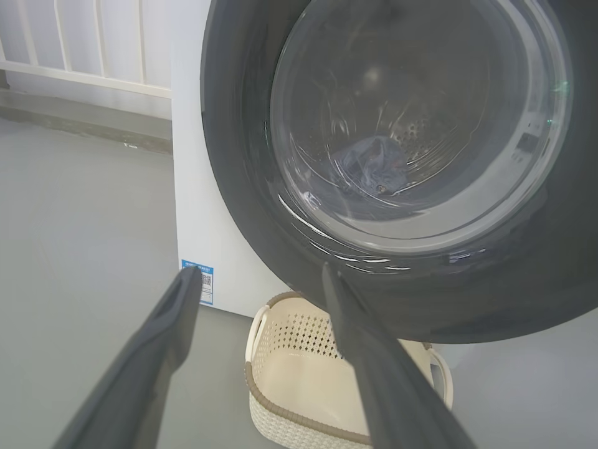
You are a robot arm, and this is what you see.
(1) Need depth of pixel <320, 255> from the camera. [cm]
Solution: 47.5
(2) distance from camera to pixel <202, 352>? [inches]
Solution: 22.2
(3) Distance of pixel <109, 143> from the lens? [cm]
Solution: 129.6
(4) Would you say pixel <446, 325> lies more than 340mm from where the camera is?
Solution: yes
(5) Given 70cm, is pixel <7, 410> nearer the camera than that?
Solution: yes
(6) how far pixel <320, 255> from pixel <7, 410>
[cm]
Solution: 54.0
